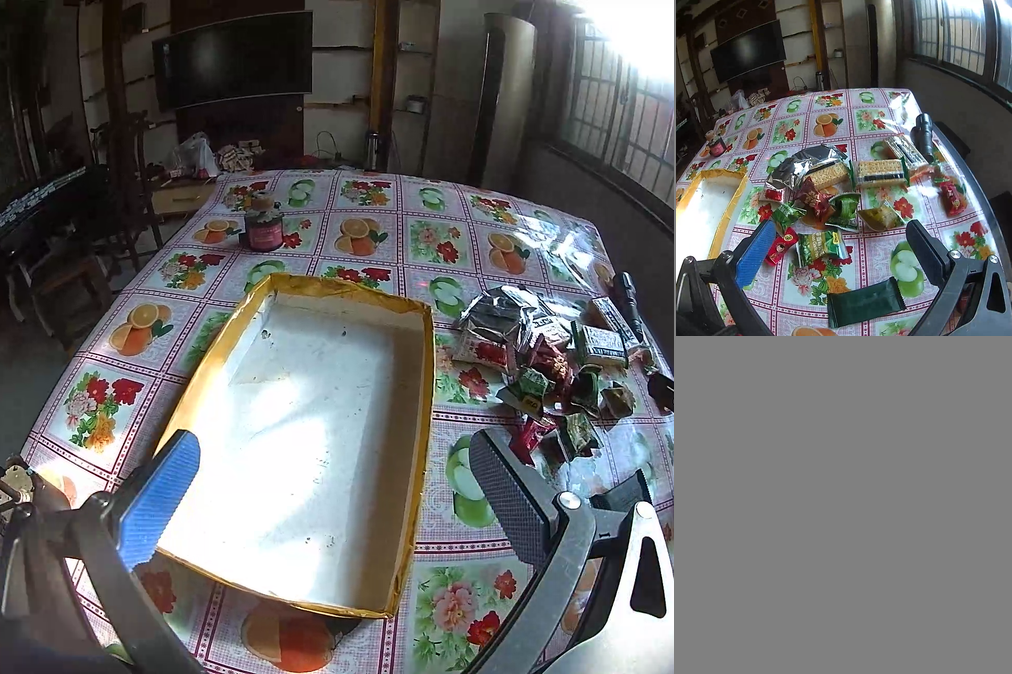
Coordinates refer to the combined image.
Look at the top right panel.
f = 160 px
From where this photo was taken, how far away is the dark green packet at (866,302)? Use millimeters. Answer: 142
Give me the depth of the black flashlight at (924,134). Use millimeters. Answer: 341
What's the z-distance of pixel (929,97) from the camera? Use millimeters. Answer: 1275
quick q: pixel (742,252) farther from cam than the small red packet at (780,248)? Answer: no
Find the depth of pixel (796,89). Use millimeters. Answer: 2163
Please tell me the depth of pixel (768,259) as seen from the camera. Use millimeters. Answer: 185
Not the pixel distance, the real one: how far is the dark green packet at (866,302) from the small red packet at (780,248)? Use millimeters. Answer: 138
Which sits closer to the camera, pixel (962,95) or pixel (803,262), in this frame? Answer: pixel (803,262)
